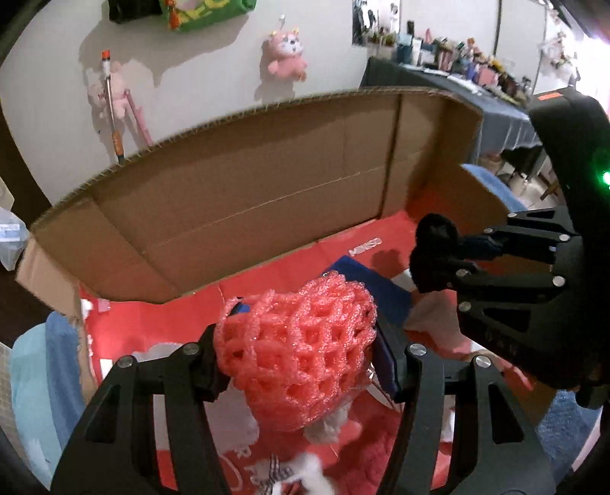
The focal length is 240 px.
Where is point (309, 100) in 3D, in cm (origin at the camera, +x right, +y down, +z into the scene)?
(0.4, -8.2, 11.7)

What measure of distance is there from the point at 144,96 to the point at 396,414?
45.43 inches

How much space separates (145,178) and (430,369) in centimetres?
15.8

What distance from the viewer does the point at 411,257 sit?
6.32 inches

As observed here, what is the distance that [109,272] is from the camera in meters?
0.136

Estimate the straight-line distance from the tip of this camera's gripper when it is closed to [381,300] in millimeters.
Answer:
85

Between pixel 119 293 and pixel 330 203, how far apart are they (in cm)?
20.0

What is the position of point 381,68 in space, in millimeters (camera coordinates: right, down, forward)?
(367, -809, 825)

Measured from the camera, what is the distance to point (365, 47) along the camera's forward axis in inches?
32.38

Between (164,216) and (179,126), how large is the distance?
3.215 ft

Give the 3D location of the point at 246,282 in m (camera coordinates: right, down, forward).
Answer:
(-0.050, 0.036, 0.206)

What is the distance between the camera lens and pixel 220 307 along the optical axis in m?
0.193

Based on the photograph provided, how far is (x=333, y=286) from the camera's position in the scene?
9.3cm

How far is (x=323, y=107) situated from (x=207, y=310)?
184mm

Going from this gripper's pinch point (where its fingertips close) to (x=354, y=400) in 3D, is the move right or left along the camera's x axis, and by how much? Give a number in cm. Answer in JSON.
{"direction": "right", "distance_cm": 3.9}

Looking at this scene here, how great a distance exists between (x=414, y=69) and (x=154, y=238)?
109.7cm

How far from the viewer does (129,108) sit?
24.71 inches

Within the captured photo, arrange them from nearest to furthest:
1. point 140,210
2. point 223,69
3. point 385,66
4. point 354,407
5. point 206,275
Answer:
point 140,210
point 354,407
point 206,275
point 223,69
point 385,66

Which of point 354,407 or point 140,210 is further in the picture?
point 354,407

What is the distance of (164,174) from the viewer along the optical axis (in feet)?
0.367

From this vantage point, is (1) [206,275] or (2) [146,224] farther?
(1) [206,275]

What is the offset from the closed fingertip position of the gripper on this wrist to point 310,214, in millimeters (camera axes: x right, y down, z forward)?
(7, -58, 63)

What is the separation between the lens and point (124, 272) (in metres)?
0.144

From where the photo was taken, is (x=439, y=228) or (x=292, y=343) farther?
(x=439, y=228)

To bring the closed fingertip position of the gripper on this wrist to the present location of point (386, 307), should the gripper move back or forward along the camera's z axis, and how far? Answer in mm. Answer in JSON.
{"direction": "forward", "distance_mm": 48}

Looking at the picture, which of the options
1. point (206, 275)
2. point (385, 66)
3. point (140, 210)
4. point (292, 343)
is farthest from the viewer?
point (385, 66)

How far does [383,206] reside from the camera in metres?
0.225
